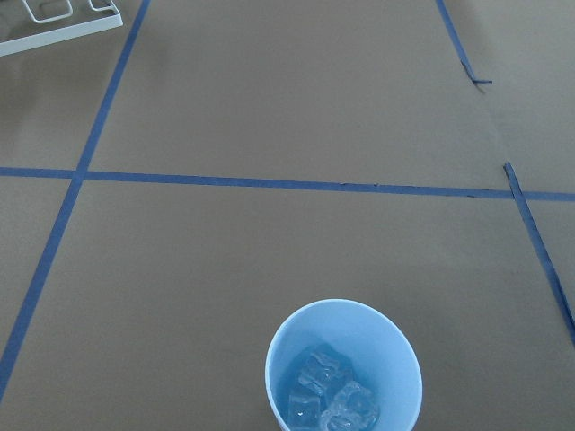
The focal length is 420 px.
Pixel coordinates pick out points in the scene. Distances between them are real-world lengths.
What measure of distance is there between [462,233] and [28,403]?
0.344m

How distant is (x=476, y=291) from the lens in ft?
1.071

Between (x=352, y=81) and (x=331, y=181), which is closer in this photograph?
(x=331, y=181)

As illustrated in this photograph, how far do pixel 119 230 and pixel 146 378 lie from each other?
0.404 ft

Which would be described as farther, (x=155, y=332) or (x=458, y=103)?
(x=458, y=103)

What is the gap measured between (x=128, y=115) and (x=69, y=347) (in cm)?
23.2

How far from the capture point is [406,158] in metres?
0.406

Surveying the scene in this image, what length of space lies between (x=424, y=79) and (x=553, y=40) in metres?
0.218

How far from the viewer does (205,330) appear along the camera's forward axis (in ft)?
0.970

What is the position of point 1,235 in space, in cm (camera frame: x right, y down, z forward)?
(-22.7, 1.4, 32.9)

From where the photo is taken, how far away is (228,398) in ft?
0.888

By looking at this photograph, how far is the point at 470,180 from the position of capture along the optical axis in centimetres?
39.5

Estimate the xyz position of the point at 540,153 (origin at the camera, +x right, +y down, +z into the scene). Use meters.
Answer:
(0.255, -0.065, 0.422)

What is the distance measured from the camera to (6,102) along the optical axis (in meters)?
0.416

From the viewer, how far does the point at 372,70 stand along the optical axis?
485mm

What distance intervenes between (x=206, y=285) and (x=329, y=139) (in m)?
0.192

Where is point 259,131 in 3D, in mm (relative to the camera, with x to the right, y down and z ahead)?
(-29, -86, 415)

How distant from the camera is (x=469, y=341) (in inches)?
11.90

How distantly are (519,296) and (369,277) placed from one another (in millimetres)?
118

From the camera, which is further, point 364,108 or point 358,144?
point 364,108

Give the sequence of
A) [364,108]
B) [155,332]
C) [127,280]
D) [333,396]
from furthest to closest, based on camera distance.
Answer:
[364,108], [127,280], [155,332], [333,396]

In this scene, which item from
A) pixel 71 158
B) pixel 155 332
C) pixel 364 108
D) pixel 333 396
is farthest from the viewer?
pixel 364 108

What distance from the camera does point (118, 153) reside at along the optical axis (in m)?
0.387
